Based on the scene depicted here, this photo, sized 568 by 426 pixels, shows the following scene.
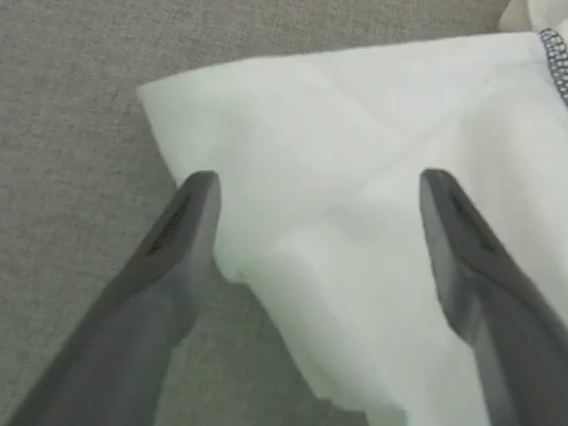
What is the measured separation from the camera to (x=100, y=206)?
0.144 m

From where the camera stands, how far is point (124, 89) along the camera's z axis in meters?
0.156

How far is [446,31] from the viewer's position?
18.9 cm

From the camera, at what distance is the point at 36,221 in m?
0.139

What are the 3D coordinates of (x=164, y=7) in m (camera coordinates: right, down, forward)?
(-0.041, -0.070, 0.169)

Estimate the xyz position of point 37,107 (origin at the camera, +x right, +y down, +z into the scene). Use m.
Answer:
(-0.072, -0.031, 0.149)

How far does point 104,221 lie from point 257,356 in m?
0.055

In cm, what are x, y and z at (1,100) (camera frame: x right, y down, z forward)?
(-8.3, -3.3, 14.8)

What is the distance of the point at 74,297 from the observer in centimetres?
13.5

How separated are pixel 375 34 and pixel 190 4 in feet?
0.222

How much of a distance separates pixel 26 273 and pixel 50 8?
8.6 centimetres

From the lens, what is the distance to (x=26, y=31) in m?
0.157

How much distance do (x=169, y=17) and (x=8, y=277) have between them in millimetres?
94

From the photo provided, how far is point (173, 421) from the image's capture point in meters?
0.132

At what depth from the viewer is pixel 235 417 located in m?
0.135

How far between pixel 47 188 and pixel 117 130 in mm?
25

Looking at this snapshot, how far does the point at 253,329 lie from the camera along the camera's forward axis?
0.466 ft

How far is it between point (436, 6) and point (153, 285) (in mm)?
165
